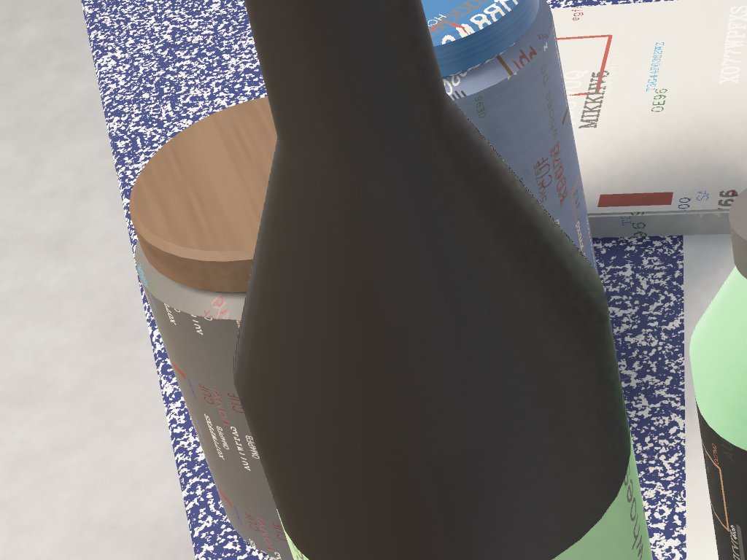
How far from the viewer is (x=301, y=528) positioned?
1.219 feet

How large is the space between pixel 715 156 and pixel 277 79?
39.9 cm

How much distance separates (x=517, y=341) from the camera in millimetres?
342

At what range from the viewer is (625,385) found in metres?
0.625

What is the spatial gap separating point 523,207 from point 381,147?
36 mm

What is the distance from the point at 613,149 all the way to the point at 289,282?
15.33 inches

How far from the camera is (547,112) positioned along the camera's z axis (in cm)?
59.1

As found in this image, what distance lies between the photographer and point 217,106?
0.823 m

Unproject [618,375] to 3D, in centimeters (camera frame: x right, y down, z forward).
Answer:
(4.9, 1.9, 37.6)

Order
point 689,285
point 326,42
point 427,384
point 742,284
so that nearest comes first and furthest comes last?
1. point 326,42
2. point 427,384
3. point 742,284
4. point 689,285

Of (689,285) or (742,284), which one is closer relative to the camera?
(742,284)

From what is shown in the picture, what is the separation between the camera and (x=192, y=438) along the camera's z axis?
2.133ft

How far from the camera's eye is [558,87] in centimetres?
59.7

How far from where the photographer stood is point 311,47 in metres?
0.316

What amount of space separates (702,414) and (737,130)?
247mm

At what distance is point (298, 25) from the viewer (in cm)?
31.4

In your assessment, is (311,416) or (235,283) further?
(235,283)

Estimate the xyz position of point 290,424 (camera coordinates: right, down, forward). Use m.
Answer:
(-0.016, 0.027, 0.351)

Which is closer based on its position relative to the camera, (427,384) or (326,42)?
(326,42)

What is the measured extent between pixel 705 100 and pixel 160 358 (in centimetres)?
23.4

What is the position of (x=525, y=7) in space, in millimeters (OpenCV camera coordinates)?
(47, -84, 574)

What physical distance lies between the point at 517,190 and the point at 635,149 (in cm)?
37.0

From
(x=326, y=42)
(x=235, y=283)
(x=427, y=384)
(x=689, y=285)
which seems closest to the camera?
(x=326, y=42)
